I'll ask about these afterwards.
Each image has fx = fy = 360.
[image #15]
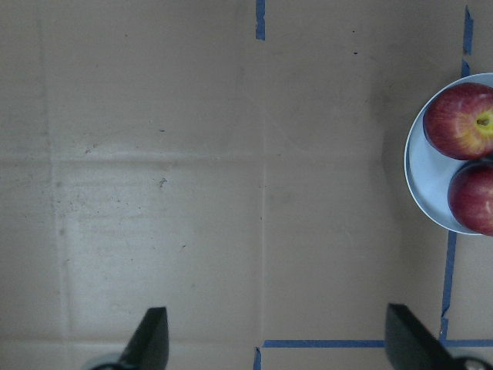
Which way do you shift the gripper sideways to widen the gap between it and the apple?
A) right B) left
B
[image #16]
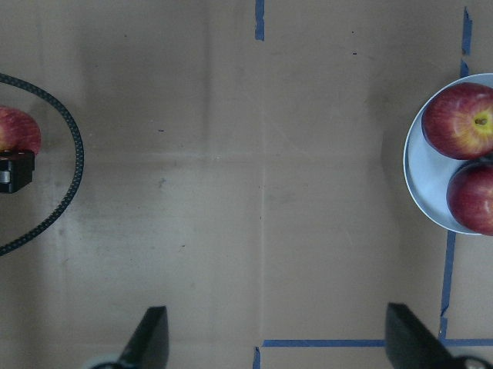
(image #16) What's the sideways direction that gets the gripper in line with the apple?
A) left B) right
B
